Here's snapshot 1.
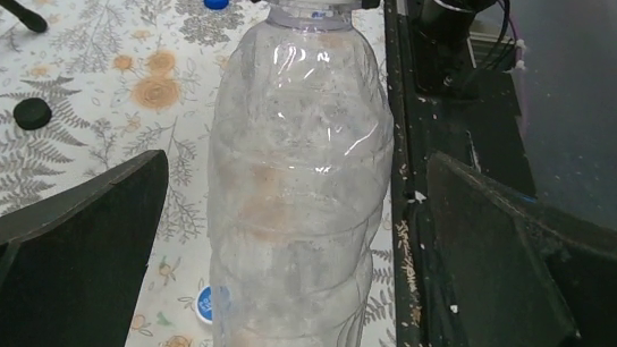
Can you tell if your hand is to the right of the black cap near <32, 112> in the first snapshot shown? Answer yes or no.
yes
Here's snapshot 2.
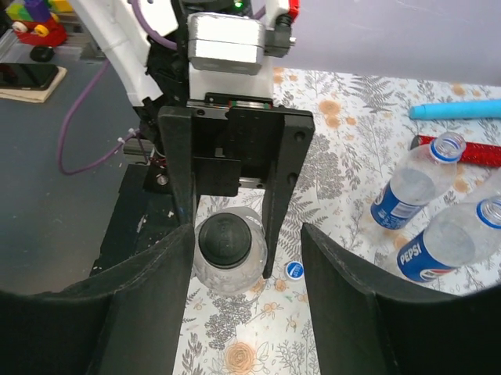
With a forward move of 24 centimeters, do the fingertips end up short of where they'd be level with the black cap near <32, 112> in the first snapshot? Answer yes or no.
no
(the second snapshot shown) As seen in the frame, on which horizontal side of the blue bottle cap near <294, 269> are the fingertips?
left
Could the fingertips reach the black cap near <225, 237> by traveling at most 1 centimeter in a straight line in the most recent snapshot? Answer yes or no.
no
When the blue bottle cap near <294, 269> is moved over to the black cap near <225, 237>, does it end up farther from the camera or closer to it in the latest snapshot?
closer
